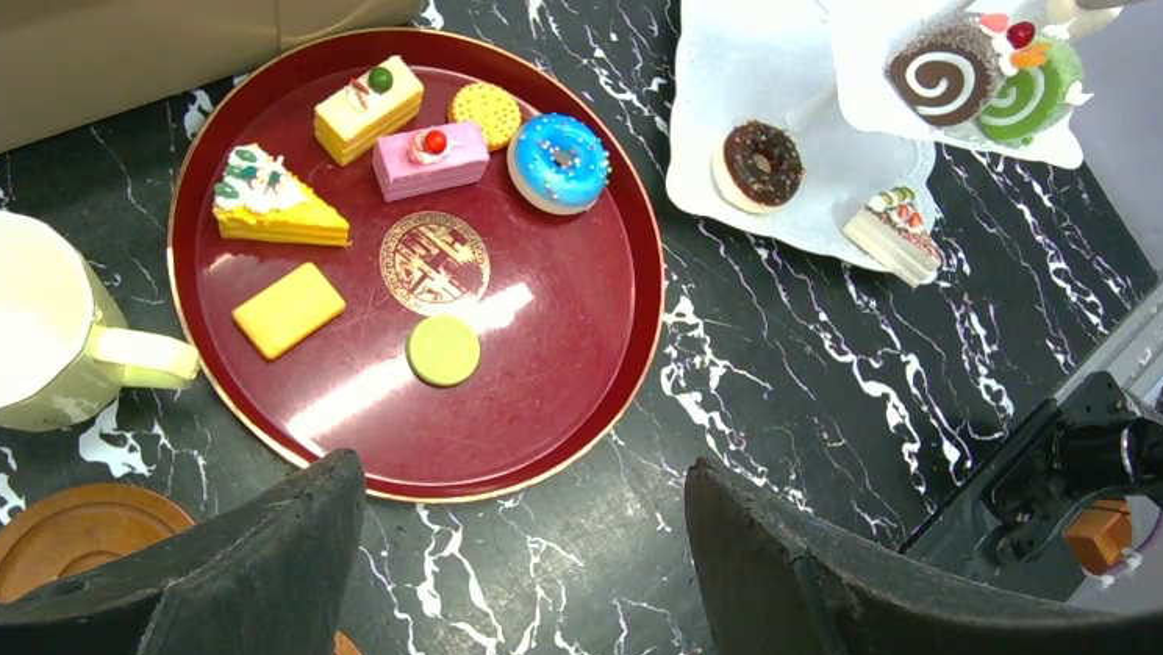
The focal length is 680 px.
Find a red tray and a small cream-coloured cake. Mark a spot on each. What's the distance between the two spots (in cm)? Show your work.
Red tray: pixel (468, 441), depth: about 41.7 cm
Small cream-coloured cake: pixel (371, 105), depth: about 39.9 cm
Gap across the image: about 20.8 cm
Depth gap = 41.7 - 39.9 = 1.8 cm
Distance = sqrt(gap across the image^2 + depth gap^2) = sqrt(20.8^2 + 1.8^2) = 20.9 cm
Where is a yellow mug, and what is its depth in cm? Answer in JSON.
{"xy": [11, 352], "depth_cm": 25.7}
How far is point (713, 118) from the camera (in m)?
0.509
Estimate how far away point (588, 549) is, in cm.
43.3
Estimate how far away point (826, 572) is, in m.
0.081
